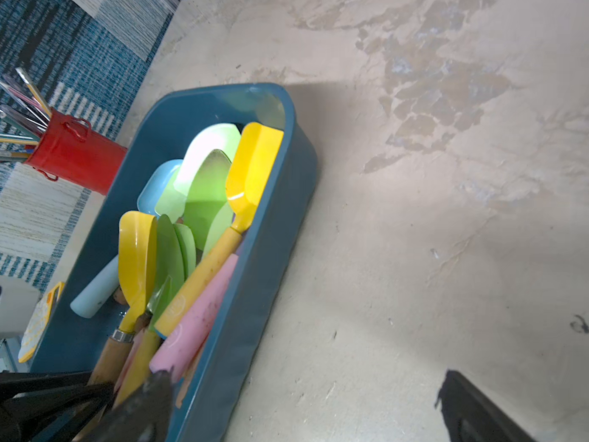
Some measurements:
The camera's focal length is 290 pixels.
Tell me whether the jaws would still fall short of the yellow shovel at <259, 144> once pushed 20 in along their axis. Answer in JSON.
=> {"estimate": false}
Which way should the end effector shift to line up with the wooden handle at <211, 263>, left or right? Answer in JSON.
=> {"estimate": "left"}
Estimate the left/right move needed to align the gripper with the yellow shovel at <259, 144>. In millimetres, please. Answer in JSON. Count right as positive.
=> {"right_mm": -49}
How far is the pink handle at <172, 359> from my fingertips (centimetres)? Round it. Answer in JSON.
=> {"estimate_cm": 16}
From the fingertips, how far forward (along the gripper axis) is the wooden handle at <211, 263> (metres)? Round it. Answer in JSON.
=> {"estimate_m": 0.16}
